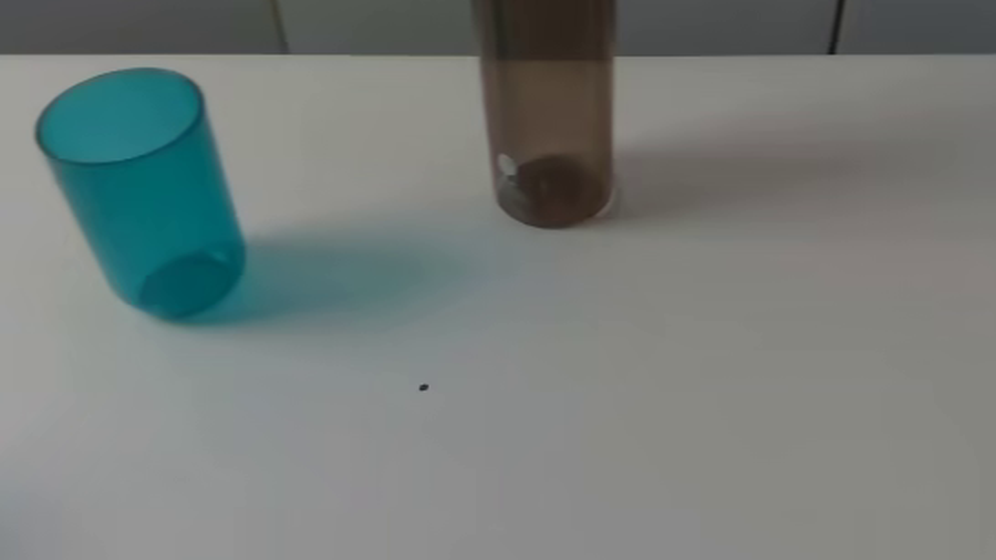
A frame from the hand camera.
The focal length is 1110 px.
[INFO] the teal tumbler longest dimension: 11.6 centimeters
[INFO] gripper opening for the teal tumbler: 6.6 centimeters
